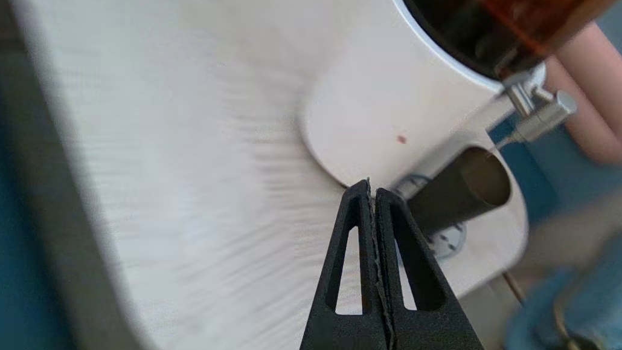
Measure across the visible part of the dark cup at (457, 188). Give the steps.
True size ≈ 6.5 cm
Edges: (446, 166), (472, 217)
Size in the image = √((472 - 446)² + (217 - 166)²) = 57 px
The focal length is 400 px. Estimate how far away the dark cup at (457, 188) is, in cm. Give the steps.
Distance from the camera = focal length × true size / size in the image = 400 × 6.5 / 57 = 45.6 cm
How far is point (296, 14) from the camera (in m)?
0.672
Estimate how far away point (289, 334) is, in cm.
42.9
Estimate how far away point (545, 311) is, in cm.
102.6
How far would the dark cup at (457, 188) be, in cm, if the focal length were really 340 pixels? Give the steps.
Distance from the camera = focal length × true size / size in the image = 340 × 6.5 / 57 = 38.8 cm
